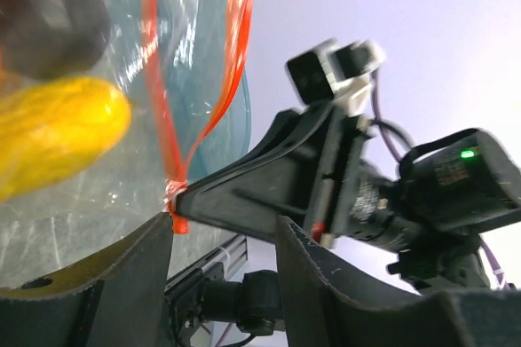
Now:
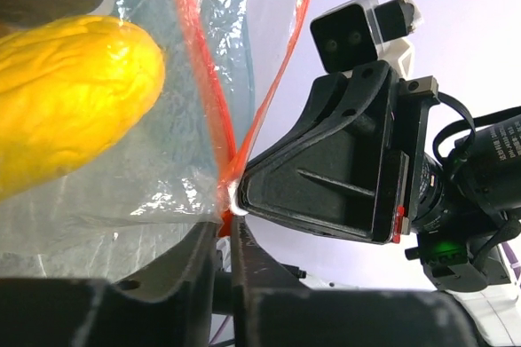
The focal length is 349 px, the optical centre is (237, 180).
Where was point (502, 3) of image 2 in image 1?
[479, 28]
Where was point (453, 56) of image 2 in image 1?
[438, 76]
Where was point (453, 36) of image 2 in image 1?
[437, 58]
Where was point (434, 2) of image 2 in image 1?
[417, 27]
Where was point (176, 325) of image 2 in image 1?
on the gripper
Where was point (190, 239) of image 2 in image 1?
on the gripper
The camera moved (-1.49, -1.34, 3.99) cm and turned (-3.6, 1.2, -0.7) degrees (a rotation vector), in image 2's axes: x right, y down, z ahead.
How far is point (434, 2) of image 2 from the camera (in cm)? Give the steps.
Same point in image 1: (417, 27)
Lens distortion: small
With the camera's turn undone = (417, 27) rotated by (3.6, -1.2, 0.7) degrees = (415, 4)
Parallax in x = 415 - 434 = -19 px
Pixels from centre = 415 - 237 = 178 px
Depth = (focal length * move right - pixels from centre * move ahead) / parallax = (349 * (-1.49) - 178 * 3.99) / (-19) = (-520.01 - 710.22) / (-19) = -1230.23 / (-19) = 64.7 cm
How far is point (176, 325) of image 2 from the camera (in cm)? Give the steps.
Same point in image 1: it moves with the camera, so can't triangulate
Depth ≈ 6.4 cm
